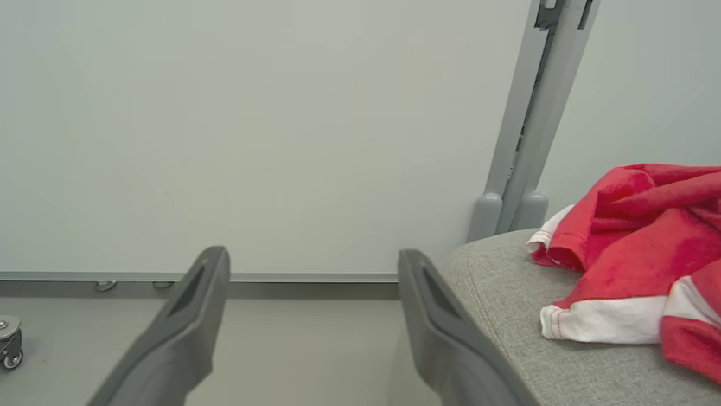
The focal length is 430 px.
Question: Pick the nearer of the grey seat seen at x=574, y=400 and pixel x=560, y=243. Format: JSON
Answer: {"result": "grey seat seen at x=574, y=400"}

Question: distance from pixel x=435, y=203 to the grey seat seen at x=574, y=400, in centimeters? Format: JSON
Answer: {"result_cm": 44}

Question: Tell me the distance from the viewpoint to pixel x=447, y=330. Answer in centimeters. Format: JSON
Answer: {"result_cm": 8}

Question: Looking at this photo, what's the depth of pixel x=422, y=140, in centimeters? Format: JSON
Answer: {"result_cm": 63}

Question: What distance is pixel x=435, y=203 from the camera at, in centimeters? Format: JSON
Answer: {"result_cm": 68}

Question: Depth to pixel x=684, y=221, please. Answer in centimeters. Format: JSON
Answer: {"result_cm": 29}

